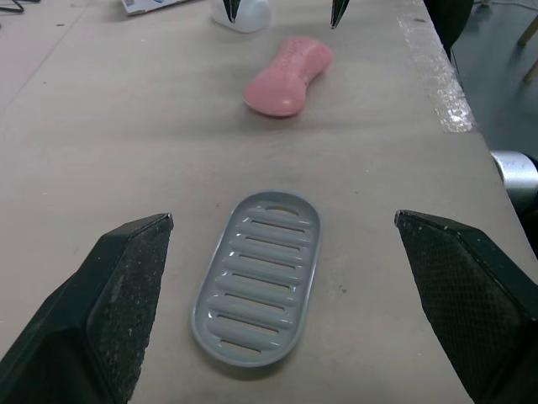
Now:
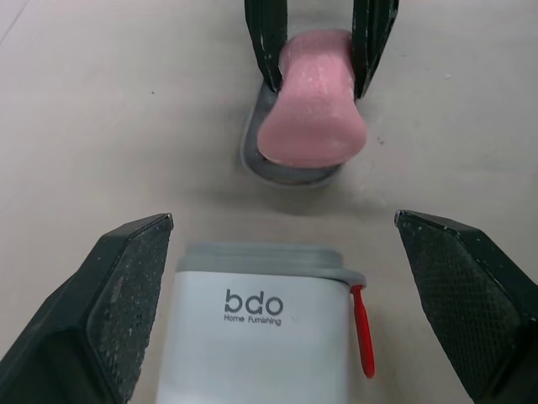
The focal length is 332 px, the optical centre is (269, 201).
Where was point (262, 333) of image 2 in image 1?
out of view
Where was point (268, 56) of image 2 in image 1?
moved
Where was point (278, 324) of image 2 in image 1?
out of view
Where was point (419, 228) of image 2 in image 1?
on the gripper
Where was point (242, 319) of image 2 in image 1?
out of view
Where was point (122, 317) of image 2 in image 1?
on the gripper
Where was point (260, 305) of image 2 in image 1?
out of view
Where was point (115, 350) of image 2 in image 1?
on the gripper
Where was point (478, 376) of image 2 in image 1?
on the gripper
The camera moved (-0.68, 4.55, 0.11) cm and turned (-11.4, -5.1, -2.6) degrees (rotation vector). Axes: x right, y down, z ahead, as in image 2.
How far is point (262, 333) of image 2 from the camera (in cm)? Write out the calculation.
Same point in image 1: out of view, so can't triangulate
Depth by eye ≈ 10.5 cm
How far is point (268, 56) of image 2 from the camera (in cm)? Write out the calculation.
Same point in image 1: it moved, so can't triangulate
Depth by eye ≈ 17.0 cm
